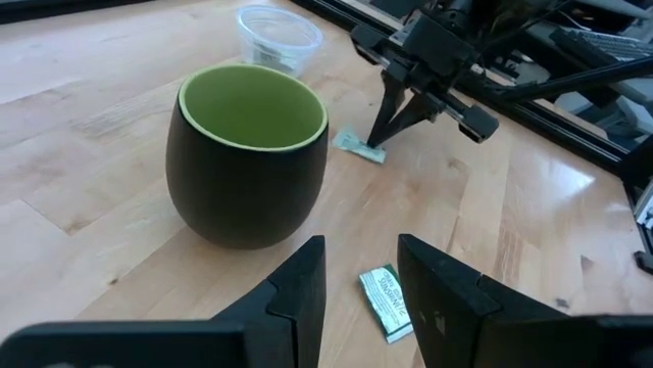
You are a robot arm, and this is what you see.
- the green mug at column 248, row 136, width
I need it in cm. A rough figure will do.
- about 9 centimeters
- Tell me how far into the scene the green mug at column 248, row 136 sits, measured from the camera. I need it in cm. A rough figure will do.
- about 24 centimeters
